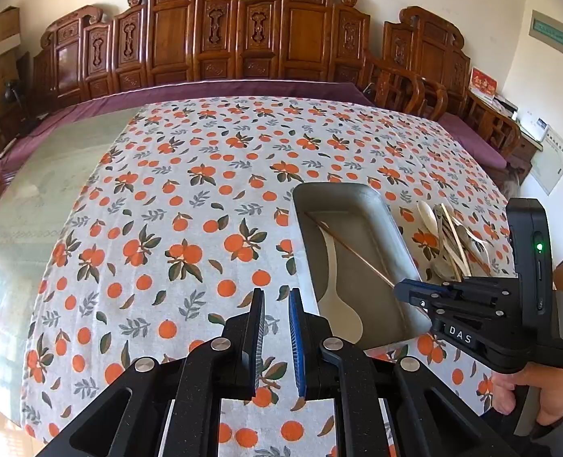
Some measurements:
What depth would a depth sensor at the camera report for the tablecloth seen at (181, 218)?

Maybe 13 inches.

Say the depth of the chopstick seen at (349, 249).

Looks like 12 inches.

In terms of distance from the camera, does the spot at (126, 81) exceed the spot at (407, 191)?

Yes

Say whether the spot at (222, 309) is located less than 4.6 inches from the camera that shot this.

No

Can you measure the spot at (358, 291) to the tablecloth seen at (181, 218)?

Looks like 10 inches.

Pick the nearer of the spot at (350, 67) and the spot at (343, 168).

The spot at (343, 168), I think.

